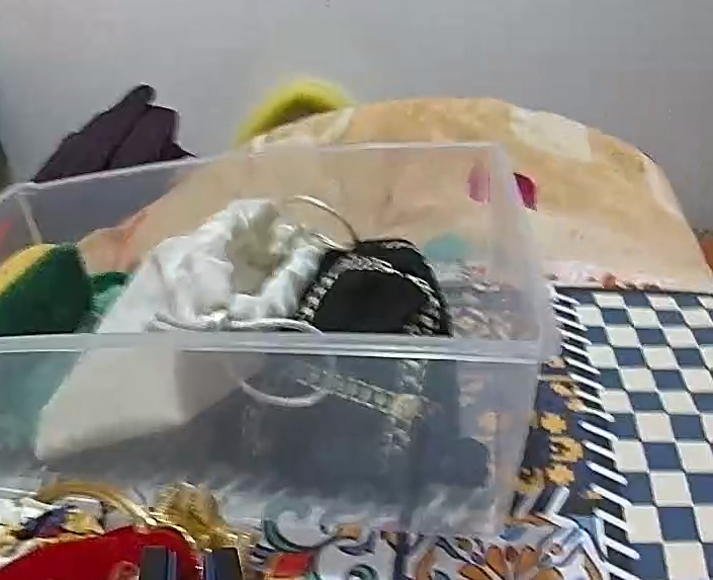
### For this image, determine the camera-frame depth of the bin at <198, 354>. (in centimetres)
15.4 centimetres

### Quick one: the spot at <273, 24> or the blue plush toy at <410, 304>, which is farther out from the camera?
not in frame

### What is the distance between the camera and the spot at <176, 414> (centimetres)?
17.0 centimetres

